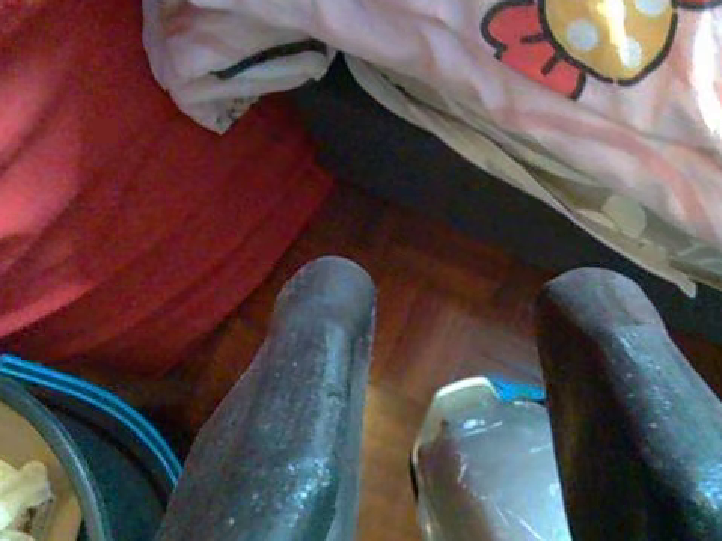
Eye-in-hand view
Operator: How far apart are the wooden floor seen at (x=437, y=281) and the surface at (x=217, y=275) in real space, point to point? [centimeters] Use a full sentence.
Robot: Taking depth into account, the wooden floor seen at (x=437, y=281) and the surface at (x=217, y=275) are 23.6 centimeters apart.
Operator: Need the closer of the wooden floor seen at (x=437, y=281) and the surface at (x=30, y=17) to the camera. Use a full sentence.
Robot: Between the wooden floor seen at (x=437, y=281) and the surface at (x=30, y=17), the lens is nearest to the surface at (x=30, y=17).
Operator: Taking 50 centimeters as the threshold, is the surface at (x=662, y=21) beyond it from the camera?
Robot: Nope.
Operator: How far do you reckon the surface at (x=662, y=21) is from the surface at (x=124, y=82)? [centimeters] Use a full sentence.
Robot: The vector from the surface at (x=662, y=21) to the surface at (x=124, y=82) has a length of 32.7 centimeters.
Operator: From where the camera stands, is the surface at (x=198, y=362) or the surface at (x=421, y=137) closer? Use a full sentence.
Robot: Measured from the camera, the closer of the surface at (x=198, y=362) and the surface at (x=421, y=137) is the surface at (x=421, y=137).
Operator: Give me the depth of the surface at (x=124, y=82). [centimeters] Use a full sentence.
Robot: The z-distance from the camera to the surface at (x=124, y=82) is 40.8 centimeters.
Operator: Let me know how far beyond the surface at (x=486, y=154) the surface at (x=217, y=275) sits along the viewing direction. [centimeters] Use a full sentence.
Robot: The depth offset of the surface at (x=217, y=275) relative to the surface at (x=486, y=154) is 20.1 centimeters.
